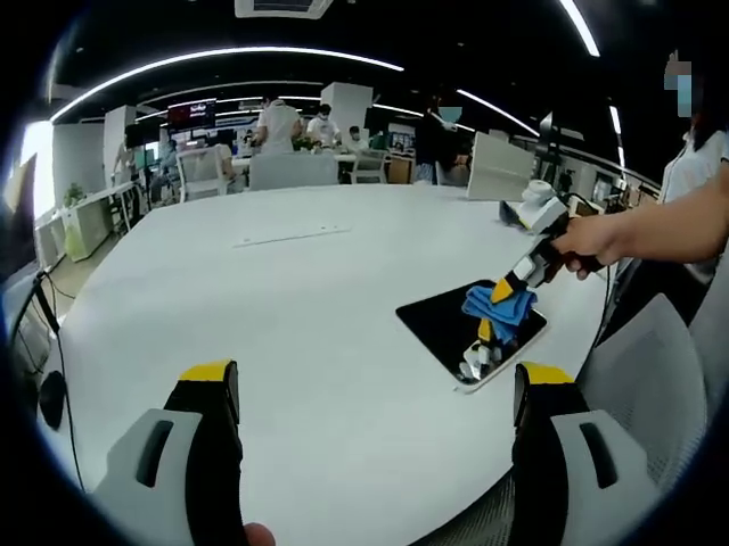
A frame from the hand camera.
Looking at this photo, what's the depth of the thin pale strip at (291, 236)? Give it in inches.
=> 23.9 inches
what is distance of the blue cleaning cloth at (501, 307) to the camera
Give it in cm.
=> 32.7 centimeters
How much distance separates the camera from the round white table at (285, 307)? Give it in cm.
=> 35.8 centimeters
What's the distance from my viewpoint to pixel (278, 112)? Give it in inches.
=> 74.1 inches
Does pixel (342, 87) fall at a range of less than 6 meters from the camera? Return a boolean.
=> true
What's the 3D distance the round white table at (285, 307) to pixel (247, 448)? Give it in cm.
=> 22.8 centimeters
